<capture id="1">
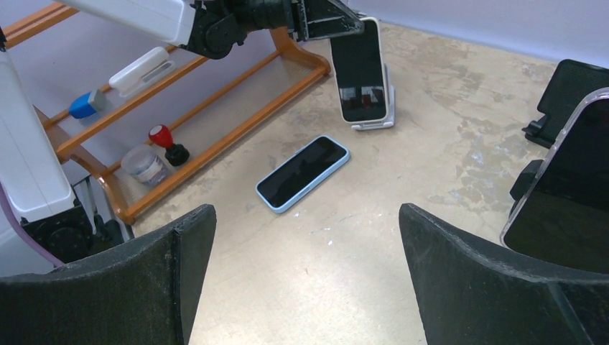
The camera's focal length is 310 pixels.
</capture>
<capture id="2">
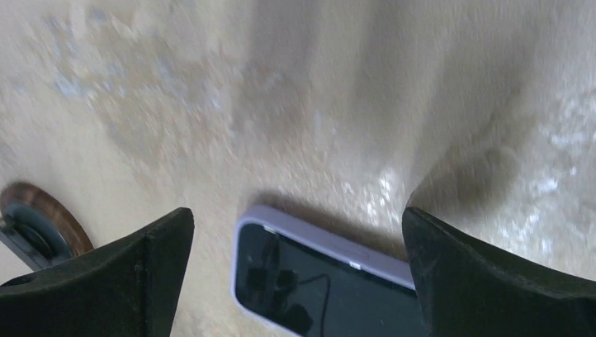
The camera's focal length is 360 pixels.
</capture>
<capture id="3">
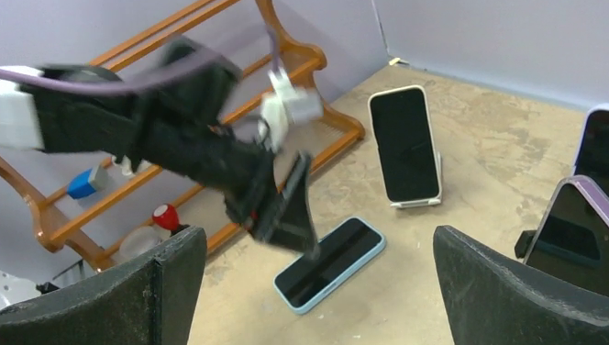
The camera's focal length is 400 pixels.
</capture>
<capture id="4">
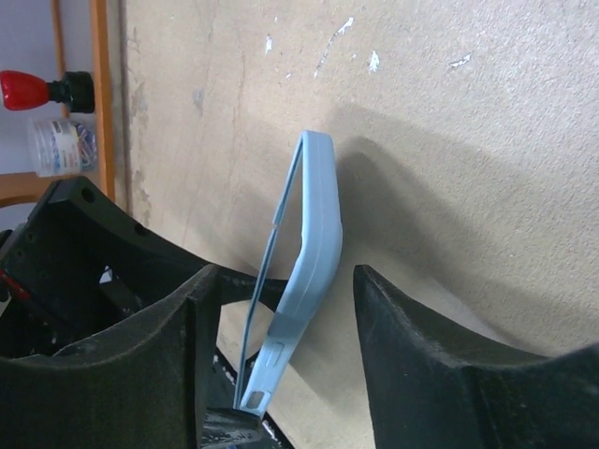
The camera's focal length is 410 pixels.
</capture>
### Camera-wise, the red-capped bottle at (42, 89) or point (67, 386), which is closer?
point (67, 386)

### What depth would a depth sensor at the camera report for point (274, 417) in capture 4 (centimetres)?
27.2

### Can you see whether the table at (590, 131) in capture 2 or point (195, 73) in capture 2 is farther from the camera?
point (195, 73) in capture 2

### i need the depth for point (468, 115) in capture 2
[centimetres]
12.4

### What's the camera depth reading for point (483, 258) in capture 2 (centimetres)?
8.9

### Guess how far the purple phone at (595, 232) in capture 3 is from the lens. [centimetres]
20.5

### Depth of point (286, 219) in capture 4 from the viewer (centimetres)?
22.1

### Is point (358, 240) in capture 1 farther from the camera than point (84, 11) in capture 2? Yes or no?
Yes

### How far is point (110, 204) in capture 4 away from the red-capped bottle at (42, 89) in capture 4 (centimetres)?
24.6

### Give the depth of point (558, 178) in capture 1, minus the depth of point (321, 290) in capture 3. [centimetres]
-28.2

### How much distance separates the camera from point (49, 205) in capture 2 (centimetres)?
25.6

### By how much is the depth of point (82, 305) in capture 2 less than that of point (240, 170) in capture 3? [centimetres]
31.3

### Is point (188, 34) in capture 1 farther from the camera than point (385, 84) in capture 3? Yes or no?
No

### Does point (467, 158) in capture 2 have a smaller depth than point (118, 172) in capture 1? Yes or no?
Yes

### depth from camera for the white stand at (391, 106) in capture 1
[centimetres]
51.1

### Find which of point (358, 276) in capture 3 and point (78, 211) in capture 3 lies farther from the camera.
point (78, 211) in capture 3

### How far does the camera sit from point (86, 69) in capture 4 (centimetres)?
42.5

